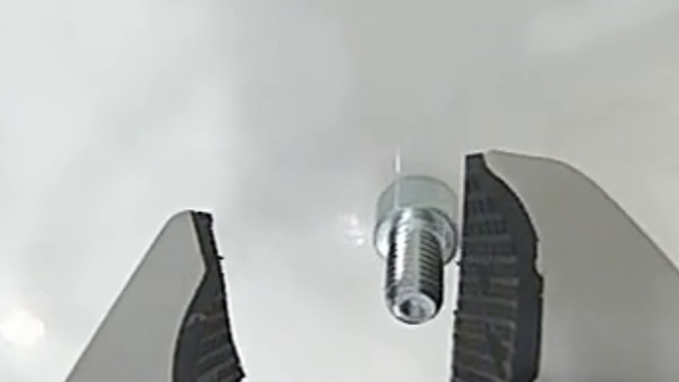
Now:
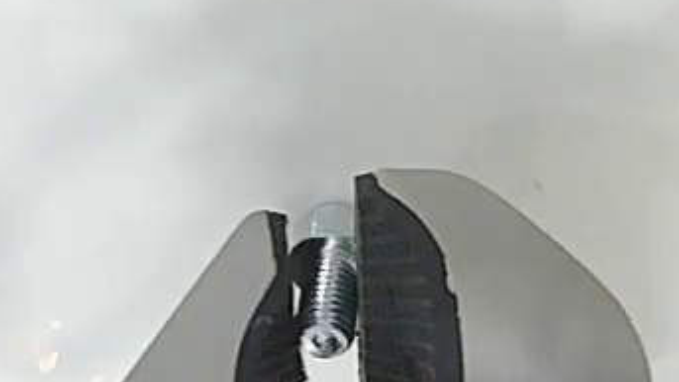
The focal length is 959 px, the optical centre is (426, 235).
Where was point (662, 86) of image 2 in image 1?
[661, 79]
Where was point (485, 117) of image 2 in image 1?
[492, 102]
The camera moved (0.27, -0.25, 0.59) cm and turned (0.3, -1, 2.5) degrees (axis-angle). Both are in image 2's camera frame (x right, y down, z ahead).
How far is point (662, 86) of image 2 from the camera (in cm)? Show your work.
In image 1: (661, 79)
Lens distortion: small
Corrected for the turn = (661, 79) rotated by (-0.3, 1, -2.5) degrees = (672, 73)
Shift in y = 73 - 86 = -13 px
Pixels from centre = 73 - 235 = -162 px
Depth = (focal length * move down - pixels from centre * move ahead) / shift = (959 * (-0.25) - (-162) * 0.59) / (-13) = (-239.75 - (-95.58)) / (-13) = -144.17 / (-13) = 11.1 cm
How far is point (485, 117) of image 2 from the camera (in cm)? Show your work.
In image 1: (492, 102)
Lens distortion: small
Corrected for the turn = (492, 102) rotated by (-0.3, 1, -2.5) degrees = (503, 104)
Shift in x = 503 - 485 = 18 px
Pixels from centre = 503 - 426 = 77 px
Depth = (focal length * move right - pixels from centre * move ahead) / shift = (959 * 0.27 - 77 * 0.59) / 18 = (258.93 - 45.43) / 18 = 213.5 / 18 = 11.9 cm
